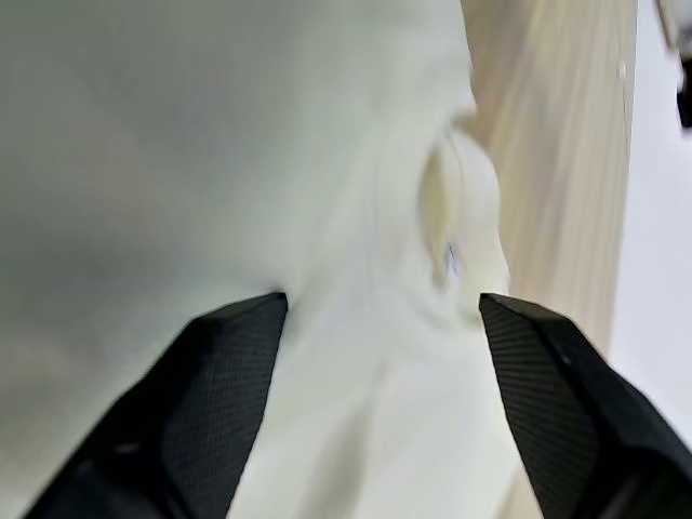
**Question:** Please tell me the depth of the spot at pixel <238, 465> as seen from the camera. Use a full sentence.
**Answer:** The spot at pixel <238, 465> is at a depth of 2.8 inches.

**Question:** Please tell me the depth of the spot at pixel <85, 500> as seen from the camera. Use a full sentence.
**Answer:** The spot at pixel <85, 500> is at a depth of 1.9 inches.

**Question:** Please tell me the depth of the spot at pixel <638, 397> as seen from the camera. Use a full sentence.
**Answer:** The spot at pixel <638, 397> is at a depth of 2.3 inches.

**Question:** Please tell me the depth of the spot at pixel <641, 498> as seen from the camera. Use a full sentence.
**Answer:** The spot at pixel <641, 498> is at a depth of 1.8 inches.

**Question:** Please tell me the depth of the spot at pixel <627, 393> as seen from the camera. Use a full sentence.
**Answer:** The spot at pixel <627, 393> is at a depth of 2.3 inches.

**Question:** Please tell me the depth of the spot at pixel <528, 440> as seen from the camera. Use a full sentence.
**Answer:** The spot at pixel <528, 440> is at a depth of 2.9 inches.

